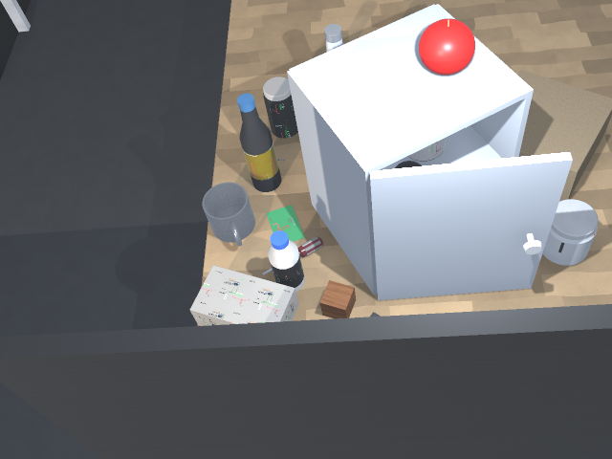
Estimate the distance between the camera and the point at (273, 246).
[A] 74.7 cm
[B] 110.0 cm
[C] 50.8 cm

B

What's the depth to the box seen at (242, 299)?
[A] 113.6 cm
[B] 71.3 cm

A

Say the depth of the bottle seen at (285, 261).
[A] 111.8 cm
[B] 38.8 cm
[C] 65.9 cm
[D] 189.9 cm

A

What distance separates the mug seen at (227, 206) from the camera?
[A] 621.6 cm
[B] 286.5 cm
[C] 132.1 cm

C

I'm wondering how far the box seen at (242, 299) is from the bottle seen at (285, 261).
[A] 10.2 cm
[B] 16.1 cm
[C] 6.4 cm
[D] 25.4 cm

A

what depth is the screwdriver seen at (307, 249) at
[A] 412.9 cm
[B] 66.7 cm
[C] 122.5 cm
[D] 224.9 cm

C

